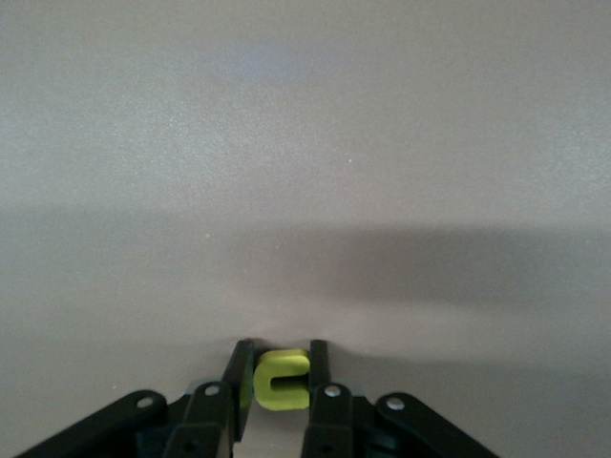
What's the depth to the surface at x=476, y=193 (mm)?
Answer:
Close to 146 millimeters.
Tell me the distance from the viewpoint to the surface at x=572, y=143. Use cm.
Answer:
About 14.1 centimeters.
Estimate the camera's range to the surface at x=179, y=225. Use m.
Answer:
Approximately 0.158 meters.
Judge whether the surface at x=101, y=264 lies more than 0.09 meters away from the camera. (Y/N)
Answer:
Y
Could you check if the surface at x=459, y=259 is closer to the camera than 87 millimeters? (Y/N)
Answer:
N
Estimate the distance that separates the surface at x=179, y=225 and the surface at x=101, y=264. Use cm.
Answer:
Estimated: 4.0 centimeters.
